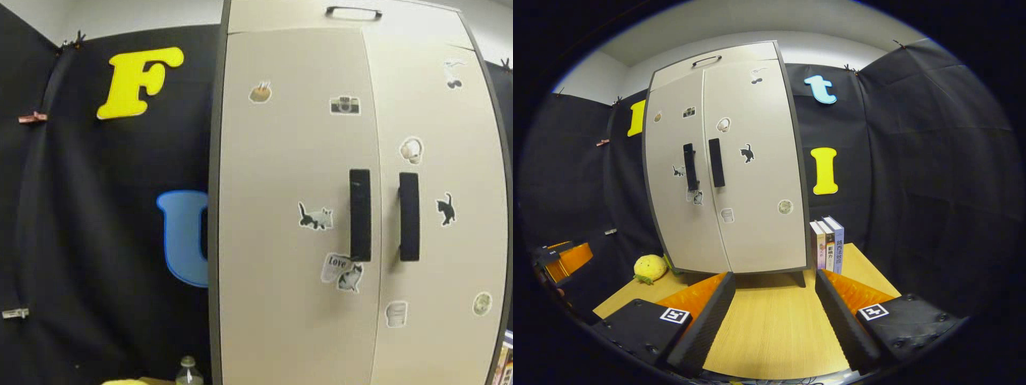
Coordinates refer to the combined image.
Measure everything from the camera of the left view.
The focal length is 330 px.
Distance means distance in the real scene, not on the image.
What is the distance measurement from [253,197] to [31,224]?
2.713 ft

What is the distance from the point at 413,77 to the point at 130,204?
829 mm

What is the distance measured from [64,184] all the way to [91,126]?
0.778 ft

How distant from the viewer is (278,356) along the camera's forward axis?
1.434 feet

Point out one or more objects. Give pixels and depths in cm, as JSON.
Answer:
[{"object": "tall beige shoe cabinet", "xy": [361, 219], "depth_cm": 42.2}]

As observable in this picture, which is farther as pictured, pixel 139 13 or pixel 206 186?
pixel 139 13

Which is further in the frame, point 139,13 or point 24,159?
point 139,13

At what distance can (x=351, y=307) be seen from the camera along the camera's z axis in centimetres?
43.4

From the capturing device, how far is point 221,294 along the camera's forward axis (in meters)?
0.477

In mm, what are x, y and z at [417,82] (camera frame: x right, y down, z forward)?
(270, -225, 487)

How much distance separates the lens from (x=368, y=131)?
1.566 ft

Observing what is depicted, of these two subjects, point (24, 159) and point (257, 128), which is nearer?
point (257, 128)

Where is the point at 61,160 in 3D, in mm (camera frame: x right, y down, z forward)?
(-645, -145, 946)

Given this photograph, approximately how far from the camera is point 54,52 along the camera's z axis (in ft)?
3.341

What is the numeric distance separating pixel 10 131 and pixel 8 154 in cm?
8.8

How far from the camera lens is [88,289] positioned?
2.885 feet

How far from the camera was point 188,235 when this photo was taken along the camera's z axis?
0.909 metres

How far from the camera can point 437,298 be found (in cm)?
42.0
